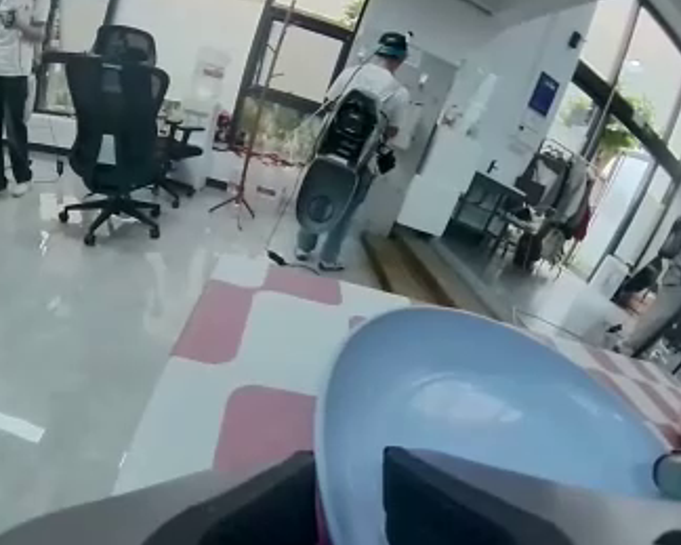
**The surface at <444, 148> is less than 6 meters from camera, true?**
Yep

**How far from the blue plate at <524, 405> is the surface at <438, 198>?**
3.07 meters

**What distance separates the blue plate at <524, 405> from the camera?**
0.15 meters

**Need depth of the surface at <272, 68> from the camera.**
2.20 meters

**delta depth the surface at <520, 173> vs the surface at <230, 78>?**
0.50 meters

**i need the depth for the surface at <438, 198>**
2.99 meters

**The surface at <120, 245> vs the surface at <190, 120>: is the first one farther from the camera?**
Nope

